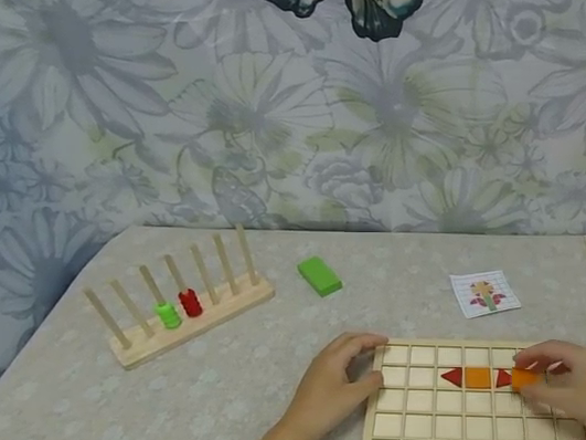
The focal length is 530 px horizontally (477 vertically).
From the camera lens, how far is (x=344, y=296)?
64.5cm

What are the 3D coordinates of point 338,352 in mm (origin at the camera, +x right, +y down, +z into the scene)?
(44, 145, 523)

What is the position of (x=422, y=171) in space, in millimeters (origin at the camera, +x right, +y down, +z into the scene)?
(162, -70, 662)

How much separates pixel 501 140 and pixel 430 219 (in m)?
0.17

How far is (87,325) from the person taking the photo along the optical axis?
2.220 ft

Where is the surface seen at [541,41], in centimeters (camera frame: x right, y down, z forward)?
(25.0, -20.6, 50.4)

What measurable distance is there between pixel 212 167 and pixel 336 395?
36.1 centimetres

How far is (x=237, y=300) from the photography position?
0.66 metres

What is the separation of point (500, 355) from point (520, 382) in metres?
0.06

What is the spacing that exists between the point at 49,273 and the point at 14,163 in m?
0.15

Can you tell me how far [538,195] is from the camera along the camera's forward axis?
2.111ft

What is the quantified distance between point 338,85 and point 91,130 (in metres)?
0.30

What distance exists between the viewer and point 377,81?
22.48 inches

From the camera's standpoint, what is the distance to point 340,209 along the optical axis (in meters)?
0.75

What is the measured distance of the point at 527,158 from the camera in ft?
2.01

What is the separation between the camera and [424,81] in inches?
22.82

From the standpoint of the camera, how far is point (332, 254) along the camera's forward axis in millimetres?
704

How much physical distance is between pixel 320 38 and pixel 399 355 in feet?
1.27
